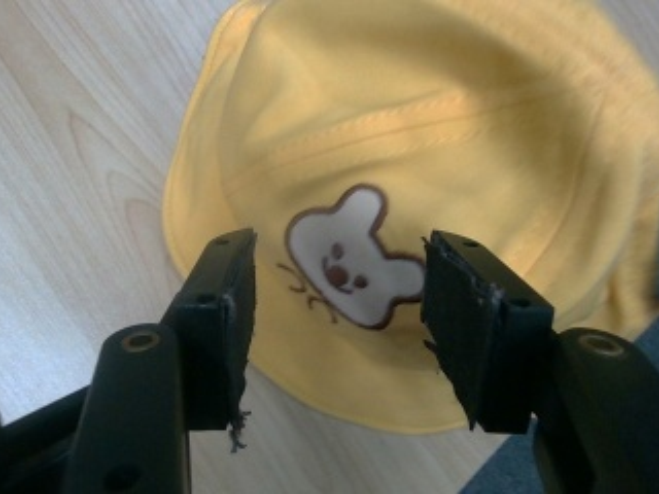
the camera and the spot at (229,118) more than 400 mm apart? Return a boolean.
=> false
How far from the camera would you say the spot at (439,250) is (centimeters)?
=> It's 9.6 cm away.
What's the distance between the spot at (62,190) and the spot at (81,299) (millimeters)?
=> roughly 48 mm
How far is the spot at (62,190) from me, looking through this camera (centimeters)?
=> I'd estimate 18.3 cm.
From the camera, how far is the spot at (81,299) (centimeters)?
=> Around 17.8 cm.
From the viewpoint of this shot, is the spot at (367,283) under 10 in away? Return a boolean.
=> true
